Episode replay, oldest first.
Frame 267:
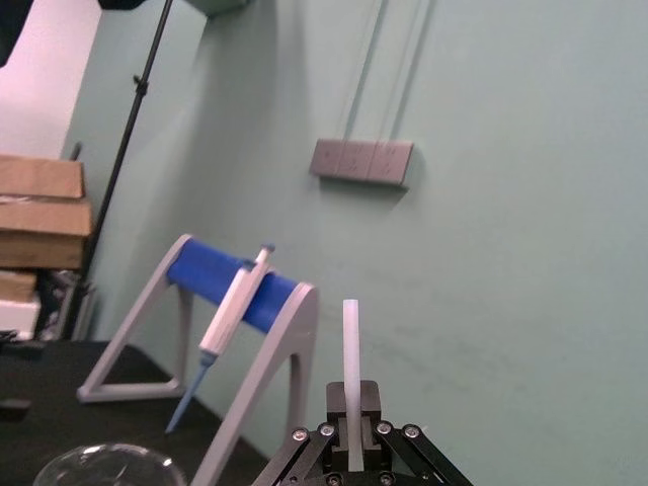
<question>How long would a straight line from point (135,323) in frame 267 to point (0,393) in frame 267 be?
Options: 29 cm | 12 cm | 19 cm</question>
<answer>19 cm</answer>
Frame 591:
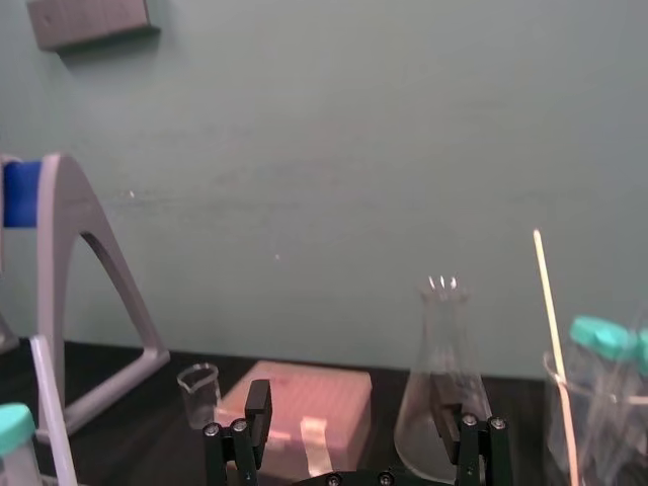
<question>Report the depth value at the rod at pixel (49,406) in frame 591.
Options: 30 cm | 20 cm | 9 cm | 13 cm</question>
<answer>20 cm</answer>
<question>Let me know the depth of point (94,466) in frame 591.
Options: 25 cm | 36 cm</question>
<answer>36 cm</answer>
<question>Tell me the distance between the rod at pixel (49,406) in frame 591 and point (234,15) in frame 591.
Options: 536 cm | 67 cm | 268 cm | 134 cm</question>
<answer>67 cm</answer>
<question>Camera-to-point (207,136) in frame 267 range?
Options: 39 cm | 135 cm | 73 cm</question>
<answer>135 cm</answer>
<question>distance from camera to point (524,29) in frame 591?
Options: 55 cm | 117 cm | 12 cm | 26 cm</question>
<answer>55 cm</answer>
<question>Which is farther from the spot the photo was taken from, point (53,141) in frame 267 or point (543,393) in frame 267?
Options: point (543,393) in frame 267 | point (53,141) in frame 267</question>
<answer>point (53,141) in frame 267</answer>
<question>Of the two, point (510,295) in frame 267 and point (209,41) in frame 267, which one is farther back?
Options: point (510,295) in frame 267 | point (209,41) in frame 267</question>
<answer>point (209,41) in frame 267</answer>
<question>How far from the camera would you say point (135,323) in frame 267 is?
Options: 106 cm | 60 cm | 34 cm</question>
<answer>60 cm</answer>
